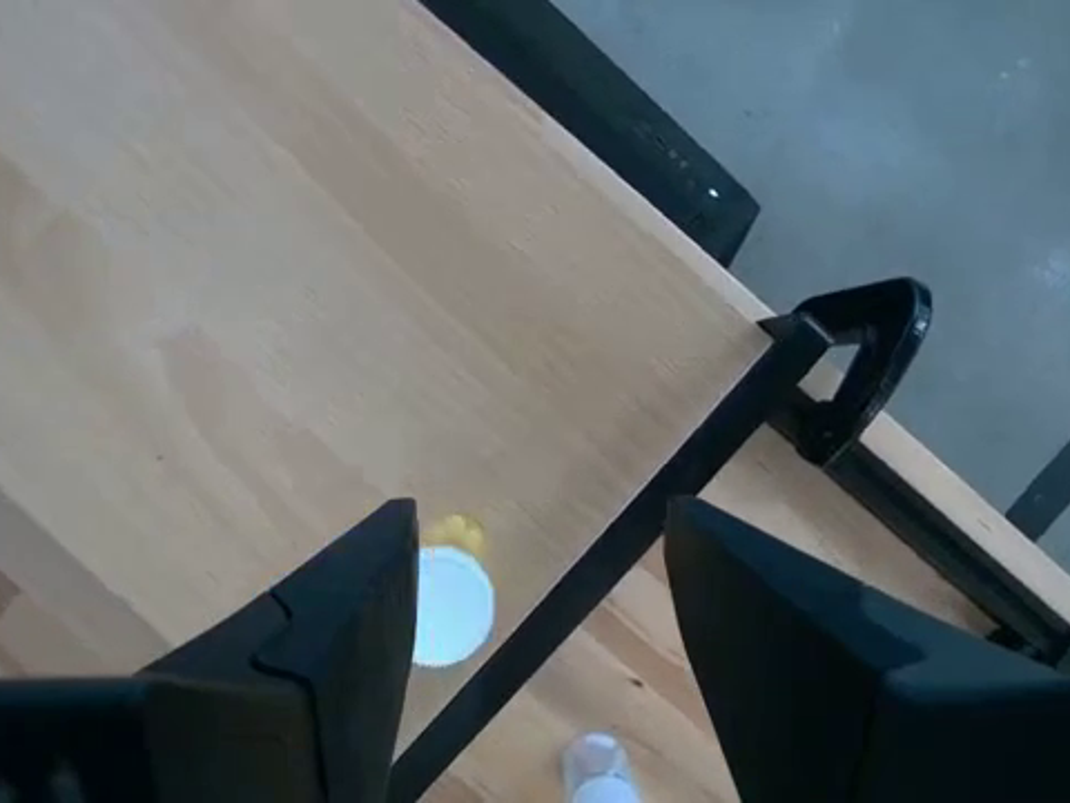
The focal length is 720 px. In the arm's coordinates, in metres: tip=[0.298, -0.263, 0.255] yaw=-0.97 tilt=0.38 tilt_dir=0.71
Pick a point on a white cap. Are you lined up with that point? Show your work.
White cap: at (453, 583)
Where the gripper would land: (534, 469)
Offset right in the image ≈ -0.020 m
Offset up in the image ≈ -0.022 m
Image right, in the arm's axes = (cos(yaw), sin(yaw)) = (cos(-0.97), sin(-0.97)) = (0.565, -0.825)
Image up, in the arm's axes = (-sin(yaw), cos(yaw)) = (0.825, 0.565)
Move = offset right × image right + offset up × image up = -0.020 × (0.565, -0.825) + (-0.022) × (0.825, 0.565) = (-0.029, 0.004) m
Goal = tip + move = (0.298, -0.263) + (-0.029, 0.004) = (0.269, -0.259) m
Length of the move = √((-0.029)² + 0.004²) = 0.029 m
Lined up (within 0.02 m)? 0.029 ≥ 0.02, so no
